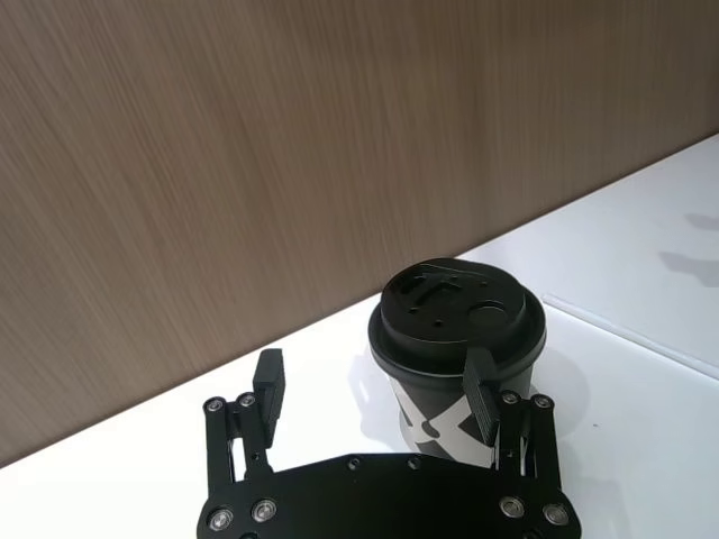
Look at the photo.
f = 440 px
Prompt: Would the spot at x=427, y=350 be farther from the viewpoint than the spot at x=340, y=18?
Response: no

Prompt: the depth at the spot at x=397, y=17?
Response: 13.4 in

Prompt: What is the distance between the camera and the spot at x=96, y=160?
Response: 11.6 in

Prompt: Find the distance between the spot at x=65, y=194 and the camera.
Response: 11.5 in

